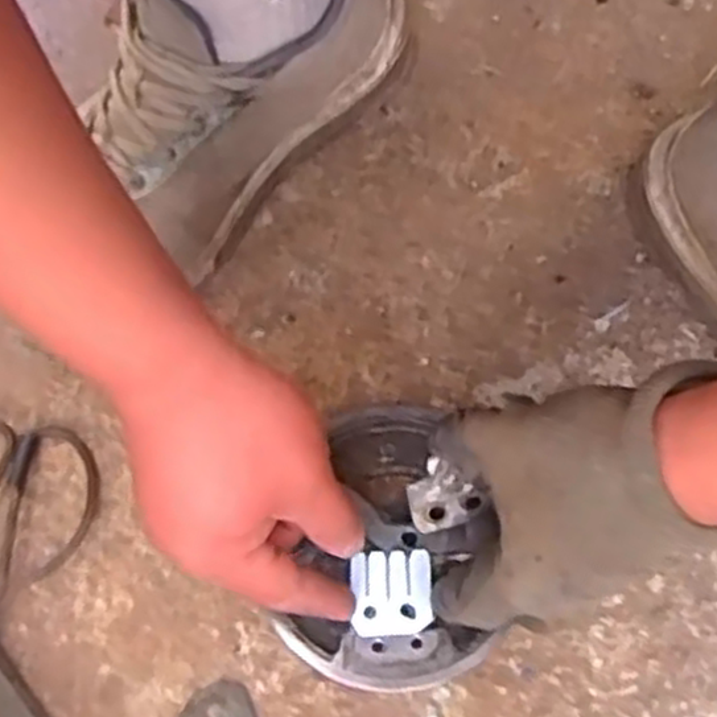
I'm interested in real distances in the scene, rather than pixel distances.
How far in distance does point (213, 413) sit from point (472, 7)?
406 millimetres

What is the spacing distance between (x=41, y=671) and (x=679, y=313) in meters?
0.41

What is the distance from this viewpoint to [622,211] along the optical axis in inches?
23.24

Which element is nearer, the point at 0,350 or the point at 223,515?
the point at 223,515

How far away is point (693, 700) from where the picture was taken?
484 millimetres

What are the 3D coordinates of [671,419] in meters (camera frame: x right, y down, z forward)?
(0.115, 0.022, 0.341)

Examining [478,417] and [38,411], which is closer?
[478,417]

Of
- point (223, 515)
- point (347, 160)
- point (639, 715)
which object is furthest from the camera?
point (347, 160)

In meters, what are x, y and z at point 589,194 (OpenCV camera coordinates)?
(0.148, -0.105, 0.597)

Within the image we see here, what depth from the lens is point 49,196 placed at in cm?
32.9

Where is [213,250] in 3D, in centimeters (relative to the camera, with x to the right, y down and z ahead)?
(-8.4, -6.4, 56.7)

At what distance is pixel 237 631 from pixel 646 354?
28.0 centimetres

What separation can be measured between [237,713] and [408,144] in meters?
0.35

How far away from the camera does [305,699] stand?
1.610 ft

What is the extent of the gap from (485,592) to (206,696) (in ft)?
0.55

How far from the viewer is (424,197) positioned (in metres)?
0.60

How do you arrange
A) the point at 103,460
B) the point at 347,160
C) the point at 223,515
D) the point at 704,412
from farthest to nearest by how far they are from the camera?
1. the point at 347,160
2. the point at 103,460
3. the point at 223,515
4. the point at 704,412

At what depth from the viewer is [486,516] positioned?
0.46 metres

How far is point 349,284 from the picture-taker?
576 mm

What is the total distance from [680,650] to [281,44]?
0.38 m

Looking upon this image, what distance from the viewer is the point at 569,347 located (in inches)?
21.92

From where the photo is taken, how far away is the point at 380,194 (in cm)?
60.1
